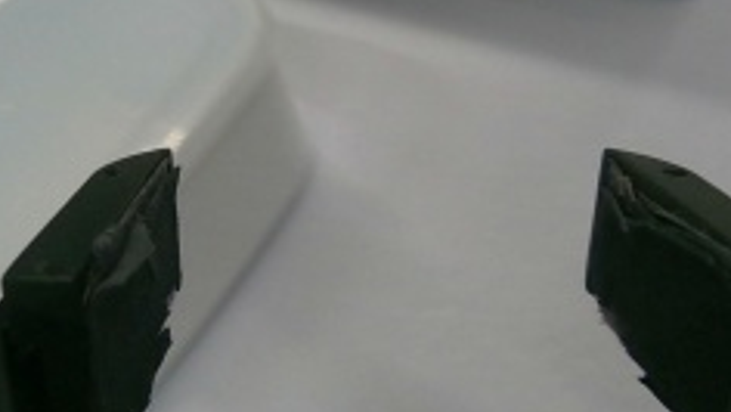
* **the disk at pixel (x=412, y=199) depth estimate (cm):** disk not visible
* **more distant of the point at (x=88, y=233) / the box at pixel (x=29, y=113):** box at pixel (x=29, y=113)
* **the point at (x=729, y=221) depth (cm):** 8
